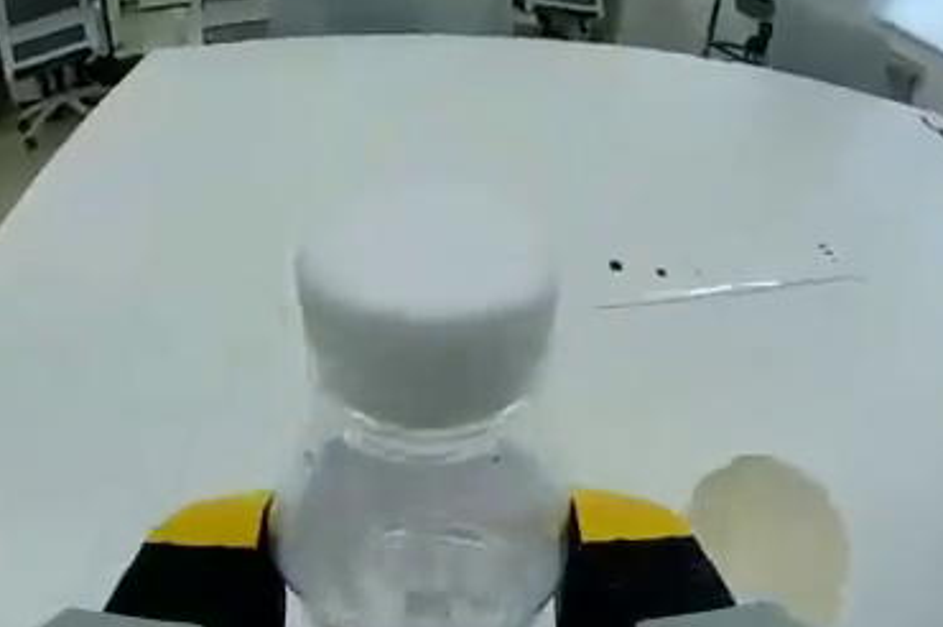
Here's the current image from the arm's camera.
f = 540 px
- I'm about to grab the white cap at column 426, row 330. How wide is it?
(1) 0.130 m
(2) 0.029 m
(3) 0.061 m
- (2)
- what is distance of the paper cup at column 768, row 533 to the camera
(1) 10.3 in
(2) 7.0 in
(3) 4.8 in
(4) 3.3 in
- (3)
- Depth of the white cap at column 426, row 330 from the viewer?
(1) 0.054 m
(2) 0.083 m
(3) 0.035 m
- (1)
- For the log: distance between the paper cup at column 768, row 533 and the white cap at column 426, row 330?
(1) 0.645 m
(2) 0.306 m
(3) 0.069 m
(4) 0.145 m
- (4)
